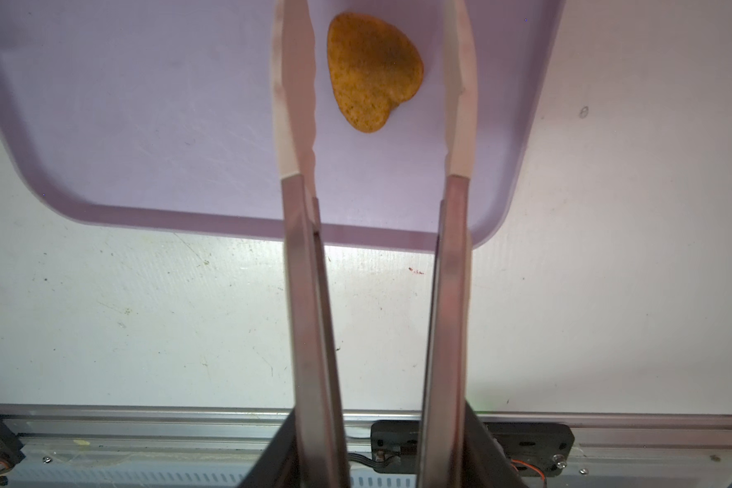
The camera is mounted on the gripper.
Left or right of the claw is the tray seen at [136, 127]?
Left.
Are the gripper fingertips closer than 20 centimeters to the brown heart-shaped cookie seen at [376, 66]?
Yes.
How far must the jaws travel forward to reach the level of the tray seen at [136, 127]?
4.8 inches.
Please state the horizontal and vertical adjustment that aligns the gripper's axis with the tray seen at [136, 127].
Left 6.2 inches, up 2.7 inches.
